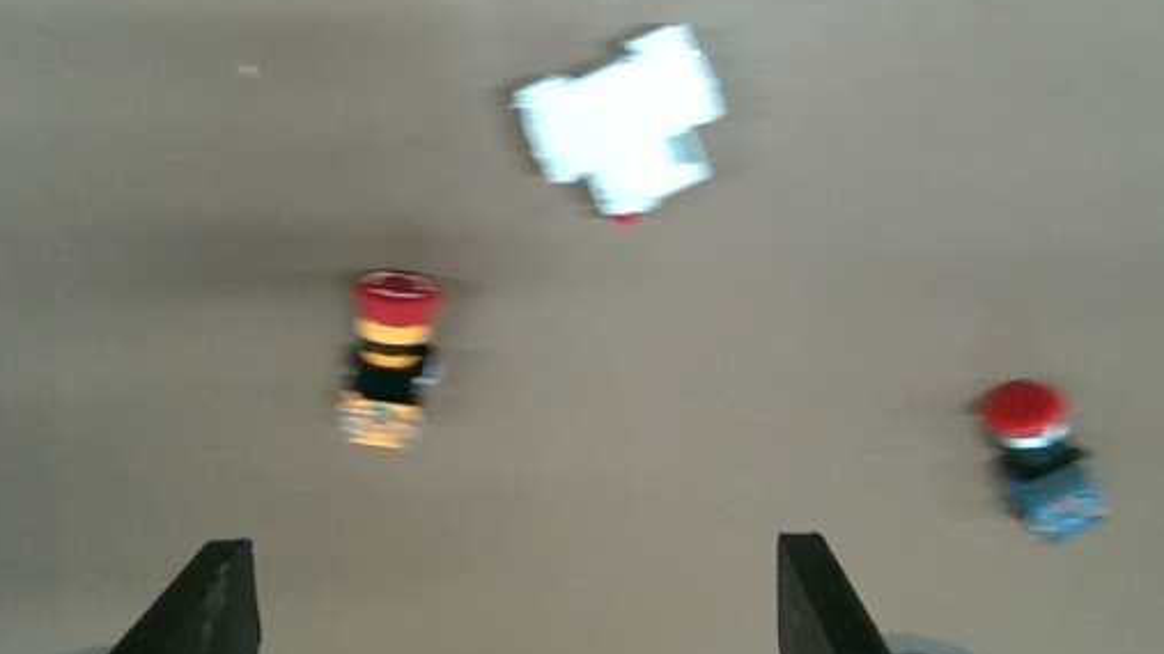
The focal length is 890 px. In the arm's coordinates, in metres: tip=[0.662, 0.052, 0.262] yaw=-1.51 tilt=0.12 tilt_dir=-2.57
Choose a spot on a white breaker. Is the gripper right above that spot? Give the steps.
White breaker: at (623, 122)
Where the gripper would land: (512, 232)
Error right in the picture: about 0.048 m
Error up in the picture: about 0.055 m
Picture right, in the arm's axes = (cos(yaw), sin(yaw)) = (cos(-1.51), sin(-1.51)) = (0.061, -0.998)
Picture up, in the arm's axes = (-sin(yaw), cos(yaw)) = (0.998, 0.061)
Move = error right * picture right + error up * picture up = 0.048 * (0.061, -0.998) + 0.055 * (0.998, 0.061) = (0.058, -0.045) m
Goal = tip + move = (0.662, 0.052) + (0.058, -0.045) = (0.720, 0.007) m
Distance to move = sqrt(0.058^2 + (-0.045)^2) = 0.073 m
Lined up (within 0.02 m)? 0.073 >= 0.02, so no
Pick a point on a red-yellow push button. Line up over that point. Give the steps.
Red-yellow push button: at (389, 361)
Where the gripper would land: (512, 232)
Error right in the picture: about -0.057 m
Error up in the picture: about -0.053 m
Picture right, in the arm's axes = (cos(yaw), sin(yaw)) = (cos(-1.51), sin(-1.51)) = (0.061, -0.998)
Picture up, in the arm's axes = (-sin(yaw), cos(yaw)) = (0.998, 0.061)
Move = error right * picture right + error up * picture up = -0.057 * (0.061, -0.998) + (-0.053) * (0.998, 0.061) = (-0.056, 0.054) m
Goal = tip + move = (0.662, 0.052) + (-0.056, 0.054) = (0.606, 0.106) m
Distance to move = sqrt((-0.056)^2 + 0.054^2) = 0.078 m
Lined up already (within 0.02 m)? 0.078 >= 0.02, so no
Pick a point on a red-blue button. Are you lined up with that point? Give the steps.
Red-blue button: at (1038, 457)
Where the gripper would land: (512, 232)
Error right in the picture: about 0.260 m
Error up in the picture: about -0.117 m
Picture right, in the arm's axes = (cos(yaw), sin(yaw)) = (cos(-1.51), sin(-1.51)) = (0.061, -0.998)
Picture up, in the arm's axes = (-sin(yaw), cos(yaw)) = (0.998, 0.061)
Move = error right * picture right + error up * picture up = 0.260 * (0.061, -0.998) + (-0.117) * (0.998, 0.061) = (-0.101, -0.267) m
Goal = tip + move = (0.662, 0.052) + (-0.101, -0.267) = (0.561, -0.215) m
Distance to move = sqrt((-0.101)^2 + (-0.267)^2) = 0.285 m
Lined up (within 0.02 m)? 0.285 >= 0.02, so no
